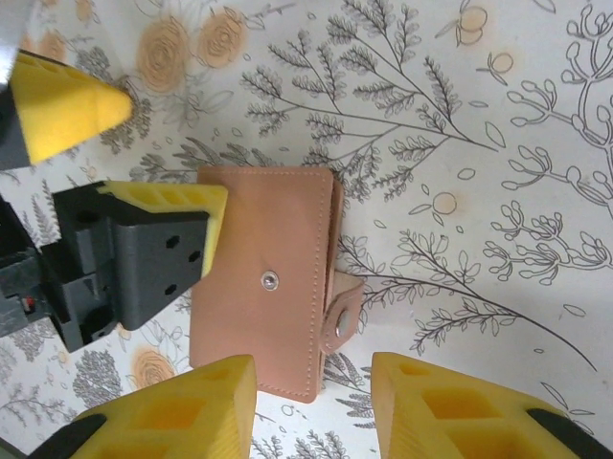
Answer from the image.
### Work out whether the reddish-brown stitched leather wallet near <263, 288> or the point at <586, 317> is the more distant one.
the reddish-brown stitched leather wallet near <263, 288>

### More than 0.08 m between the camera and the point at <545, 281>? (yes/no)
yes

### Tell me the distance between the camera and the point at <132, 170>.
0.227 m

### Straight-line distance, the reddish-brown stitched leather wallet near <263, 288> to the point at <73, 359>?
0.195 m

### The point at <73, 359> and the point at <4, 259>: which is further from the camera?
the point at <73, 359>

### Depth reading at the point at <163, 82>?
0.210 m

### From the camera, how far is the point at <226, 41>?
0.189 m

